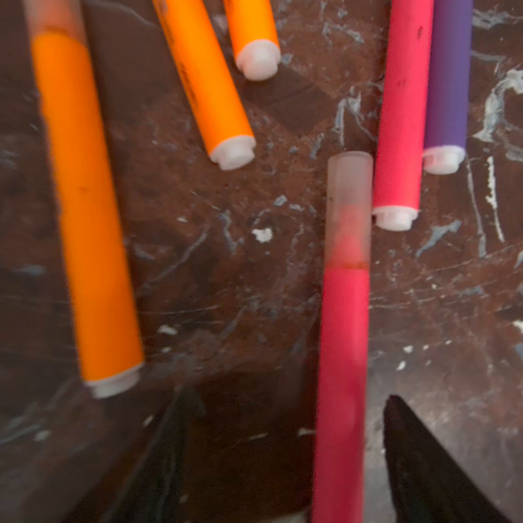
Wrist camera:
Query: Find the true width of the cap seen at x=258, y=58.
Result: 0.015m
Query: Let me know the depth of the pink pen seen at x=346, y=287.
A. 0.102m
B. 0.046m
C. 0.069m
Result: A.
Query: If I'm looking through this camera, how far away is the cap seen at x=258, y=58?
A. 0.205m
B. 0.107m
Result: B.
